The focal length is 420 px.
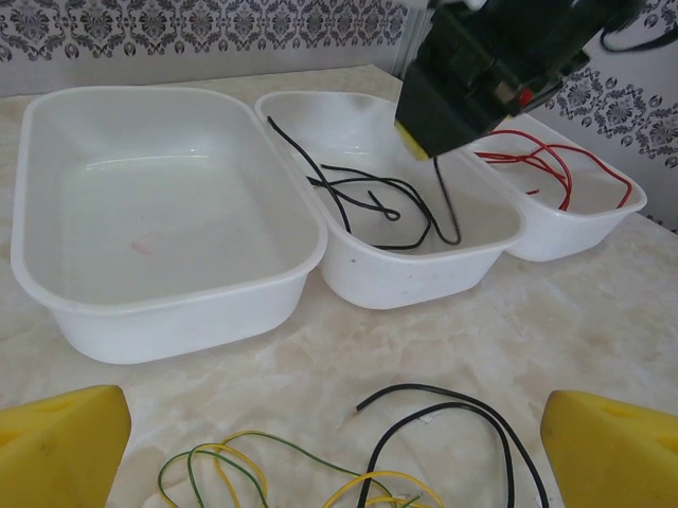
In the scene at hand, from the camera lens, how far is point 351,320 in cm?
29.1

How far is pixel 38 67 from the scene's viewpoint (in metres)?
0.423

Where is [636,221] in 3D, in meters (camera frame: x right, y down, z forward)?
(0.360, -0.042, 0.488)

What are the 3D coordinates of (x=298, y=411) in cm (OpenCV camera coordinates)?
(-1.9, 8.7, 23.4)

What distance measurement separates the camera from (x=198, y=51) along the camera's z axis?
0.521 metres

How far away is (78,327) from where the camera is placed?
19.6 centimetres

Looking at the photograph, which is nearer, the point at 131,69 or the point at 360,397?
the point at 360,397

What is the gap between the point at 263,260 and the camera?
31.3 cm

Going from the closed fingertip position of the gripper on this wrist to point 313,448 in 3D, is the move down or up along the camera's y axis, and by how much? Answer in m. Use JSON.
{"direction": "down", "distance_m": 0.067}

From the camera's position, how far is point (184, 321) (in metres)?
0.209

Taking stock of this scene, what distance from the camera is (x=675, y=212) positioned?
55.0 cm

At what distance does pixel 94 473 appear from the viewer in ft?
0.271

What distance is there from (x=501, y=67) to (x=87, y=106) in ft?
1.015

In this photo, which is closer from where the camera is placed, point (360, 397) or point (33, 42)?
point (360, 397)

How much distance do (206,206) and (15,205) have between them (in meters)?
0.144

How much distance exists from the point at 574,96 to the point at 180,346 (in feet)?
2.079

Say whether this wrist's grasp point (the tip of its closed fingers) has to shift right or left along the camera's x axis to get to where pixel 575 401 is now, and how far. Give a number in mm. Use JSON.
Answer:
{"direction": "right", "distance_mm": 48}

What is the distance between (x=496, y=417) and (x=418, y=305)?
0.096 meters

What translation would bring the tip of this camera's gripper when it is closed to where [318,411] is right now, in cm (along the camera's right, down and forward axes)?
(-0.9, 5.3, 14.3)

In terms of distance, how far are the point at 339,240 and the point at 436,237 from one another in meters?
0.152

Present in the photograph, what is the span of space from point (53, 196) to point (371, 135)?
0.303 meters

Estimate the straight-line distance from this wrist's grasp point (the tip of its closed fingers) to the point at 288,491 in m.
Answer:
0.137

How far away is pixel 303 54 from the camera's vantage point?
0.627m

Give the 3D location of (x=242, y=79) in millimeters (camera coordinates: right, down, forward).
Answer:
(-124, -245, 571)

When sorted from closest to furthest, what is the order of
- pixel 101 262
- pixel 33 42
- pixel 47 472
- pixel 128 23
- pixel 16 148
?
pixel 47 472
pixel 101 262
pixel 16 148
pixel 33 42
pixel 128 23

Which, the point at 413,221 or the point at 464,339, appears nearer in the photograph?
the point at 464,339

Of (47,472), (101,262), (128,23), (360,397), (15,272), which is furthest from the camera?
(128,23)
